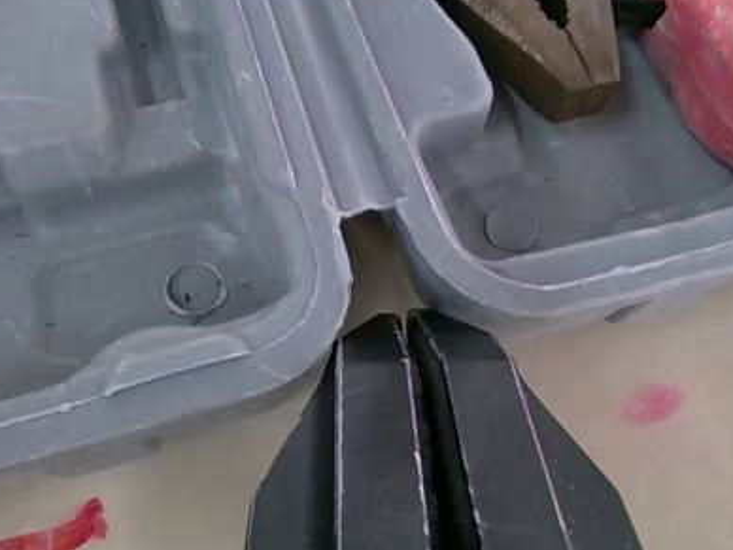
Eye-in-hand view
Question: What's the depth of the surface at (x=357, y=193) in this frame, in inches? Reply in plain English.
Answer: The estimated depth of the surface at (x=357, y=193) from the camera is 3.6 in.

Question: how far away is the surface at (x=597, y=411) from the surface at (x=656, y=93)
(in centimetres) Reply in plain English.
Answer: The surface at (x=597, y=411) lies at a distance from the surface at (x=656, y=93) of about 4.9 cm.

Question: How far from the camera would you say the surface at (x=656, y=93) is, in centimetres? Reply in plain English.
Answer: From where the picture was taken, the surface at (x=656, y=93) is about 11.3 cm away.

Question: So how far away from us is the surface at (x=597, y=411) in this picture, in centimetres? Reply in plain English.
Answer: Relative to the camera, the surface at (x=597, y=411) sits at a depth of 10.2 cm.

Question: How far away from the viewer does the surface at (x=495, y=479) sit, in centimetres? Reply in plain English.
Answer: The camera is separated from the surface at (x=495, y=479) by 6.3 cm.

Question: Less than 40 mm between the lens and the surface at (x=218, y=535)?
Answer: no

